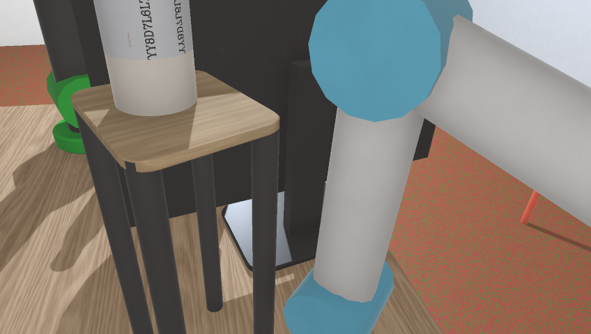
1. What's the z-distance of the spot at (x=265, y=300) from the camera?
A. 11 centimetres
B. 20 centimetres
C. 38 centimetres
C.
2. Which is farther out, the spot at (x=226, y=163) or the spot at (x=157, y=314)?
A. the spot at (x=157, y=314)
B. the spot at (x=226, y=163)
B.
3. Depth-wise, the spot at (x=443, y=82) or the spot at (x=286, y=81): which comes first?
A. the spot at (x=286, y=81)
B. the spot at (x=443, y=82)
B.
4. dist the spot at (x=443, y=82) to the spot at (x=272, y=298)?
A. 39 centimetres
B. 27 centimetres
C. 18 centimetres
D. 58 centimetres
B.
